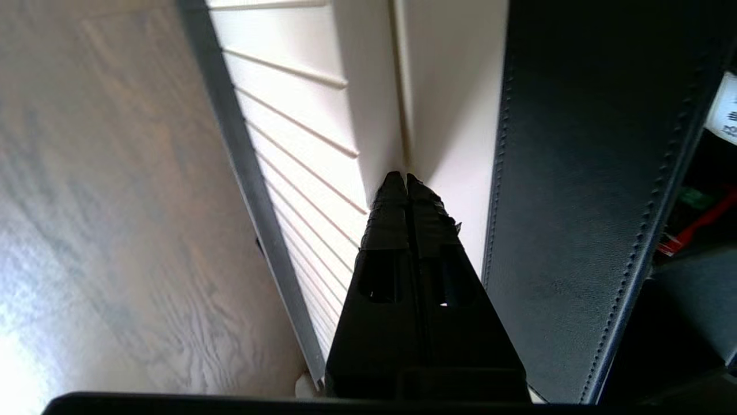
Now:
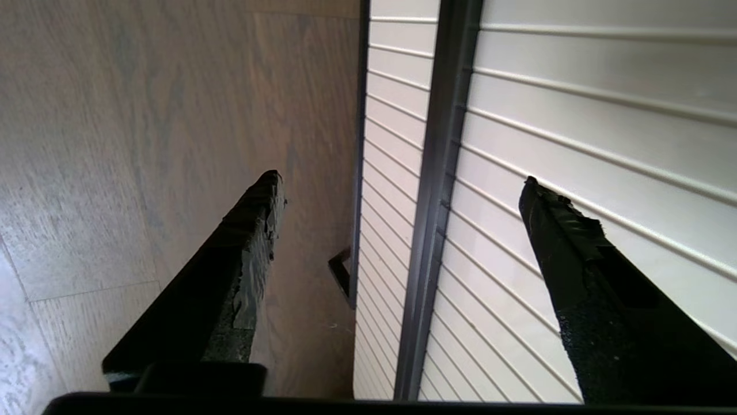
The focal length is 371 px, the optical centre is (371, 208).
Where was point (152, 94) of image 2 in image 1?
[6, 127]
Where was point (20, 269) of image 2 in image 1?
out of view
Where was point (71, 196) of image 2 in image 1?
out of view
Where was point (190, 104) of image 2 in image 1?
[51, 127]
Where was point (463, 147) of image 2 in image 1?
[244, 120]
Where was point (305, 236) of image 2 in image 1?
[222, 223]
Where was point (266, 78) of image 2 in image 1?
[122, 83]
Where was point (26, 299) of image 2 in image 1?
out of view
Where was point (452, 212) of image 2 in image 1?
[264, 179]
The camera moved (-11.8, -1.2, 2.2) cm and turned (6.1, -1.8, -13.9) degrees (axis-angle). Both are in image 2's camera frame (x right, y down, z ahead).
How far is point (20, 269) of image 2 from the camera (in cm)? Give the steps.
Match in image 1: out of view, so can't triangulate
Estimated depth ≈ 40.5 cm
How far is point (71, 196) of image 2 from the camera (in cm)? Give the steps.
Match in image 1: out of view, so can't triangulate
Estimated depth ≈ 39.9 cm
